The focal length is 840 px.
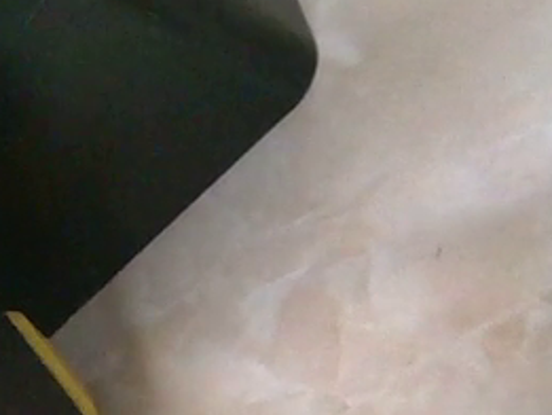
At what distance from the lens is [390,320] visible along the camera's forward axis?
17.5 cm

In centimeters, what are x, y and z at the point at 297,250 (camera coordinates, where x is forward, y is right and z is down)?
(19.9, 0.5, 1.1)

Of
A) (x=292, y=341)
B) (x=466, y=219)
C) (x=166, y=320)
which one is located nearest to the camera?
(x=466, y=219)

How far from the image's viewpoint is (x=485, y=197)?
0.168 meters

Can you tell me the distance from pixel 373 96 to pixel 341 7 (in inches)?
1.14

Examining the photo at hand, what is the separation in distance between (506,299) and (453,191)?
2.7cm

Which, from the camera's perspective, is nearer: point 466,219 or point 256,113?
point 466,219

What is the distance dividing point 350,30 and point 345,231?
0.051 meters

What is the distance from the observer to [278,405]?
189 millimetres

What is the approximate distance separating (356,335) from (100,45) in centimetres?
8.2

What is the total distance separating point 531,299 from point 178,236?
107mm

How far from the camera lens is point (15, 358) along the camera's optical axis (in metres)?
0.187

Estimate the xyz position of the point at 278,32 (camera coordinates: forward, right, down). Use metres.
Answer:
(0.201, 0.000, -0.040)

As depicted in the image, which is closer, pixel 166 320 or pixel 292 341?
pixel 292 341

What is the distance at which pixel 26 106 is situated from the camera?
18.3cm

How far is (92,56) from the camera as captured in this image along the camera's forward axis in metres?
0.179

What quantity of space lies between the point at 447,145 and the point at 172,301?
0.290 ft

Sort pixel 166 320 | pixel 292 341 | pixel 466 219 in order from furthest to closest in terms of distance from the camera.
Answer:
pixel 166 320, pixel 292 341, pixel 466 219

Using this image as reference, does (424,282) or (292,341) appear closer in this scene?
(424,282)

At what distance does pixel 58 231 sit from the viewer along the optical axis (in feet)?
0.724

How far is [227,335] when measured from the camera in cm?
20.8

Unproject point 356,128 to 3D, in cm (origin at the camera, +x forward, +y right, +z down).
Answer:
(19.7, 1.8, -1.8)

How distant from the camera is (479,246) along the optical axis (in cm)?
16.5
